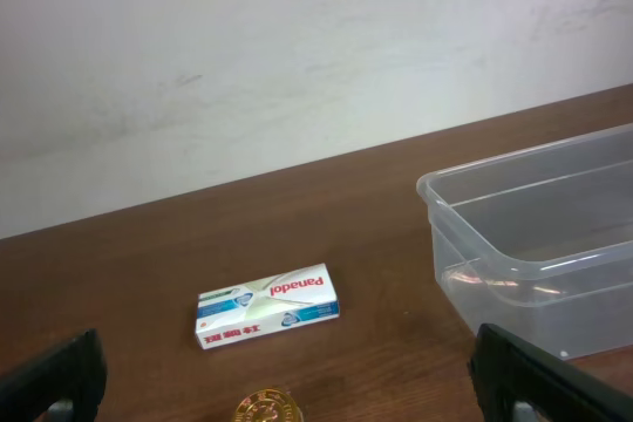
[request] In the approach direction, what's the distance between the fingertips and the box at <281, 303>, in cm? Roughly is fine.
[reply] About 19 centimeters.
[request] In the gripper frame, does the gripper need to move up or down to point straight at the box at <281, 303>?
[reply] It's down.
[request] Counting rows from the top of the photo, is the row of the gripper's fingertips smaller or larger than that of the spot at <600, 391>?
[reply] The row number is smaller for the gripper's fingertips.
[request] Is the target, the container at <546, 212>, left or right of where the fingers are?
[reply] I'm going with right.
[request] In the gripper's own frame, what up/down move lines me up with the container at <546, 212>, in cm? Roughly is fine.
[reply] Move 7 centimeters down.
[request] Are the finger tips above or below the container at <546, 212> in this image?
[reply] In the image, the finger tips are below the container at <546, 212>.
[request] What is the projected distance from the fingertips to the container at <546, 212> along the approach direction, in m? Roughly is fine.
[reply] About 0.23 meters.
